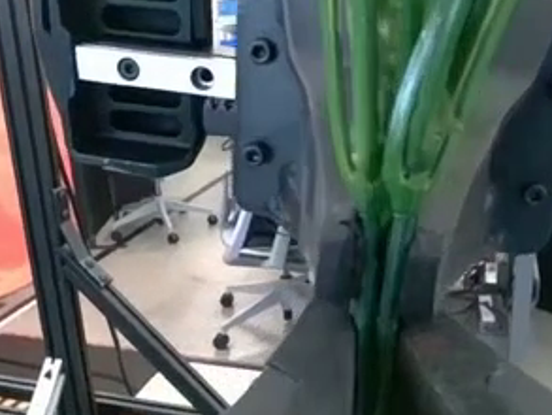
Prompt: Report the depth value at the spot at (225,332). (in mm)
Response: About 2566 millimetres.

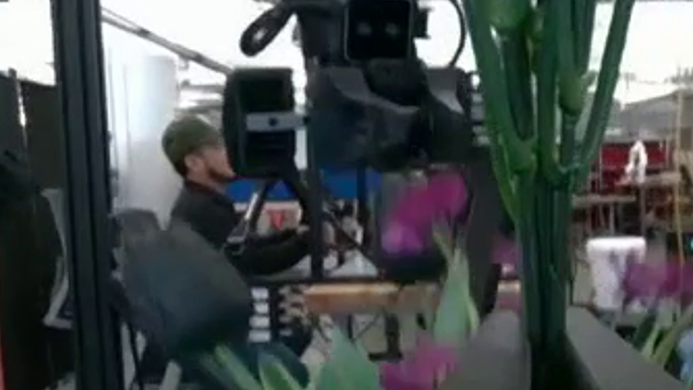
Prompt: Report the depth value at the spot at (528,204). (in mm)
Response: About 101 millimetres.

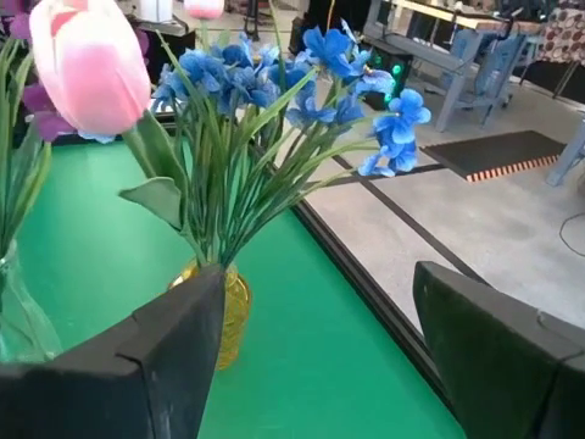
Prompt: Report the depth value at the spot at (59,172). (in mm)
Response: About 569 millimetres.

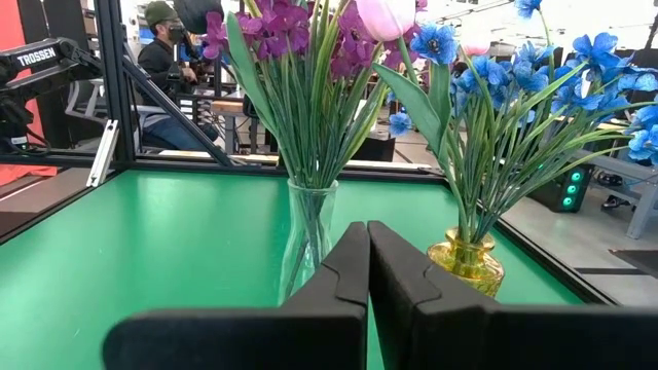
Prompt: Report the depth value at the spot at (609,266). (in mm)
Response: About 2115 millimetres.

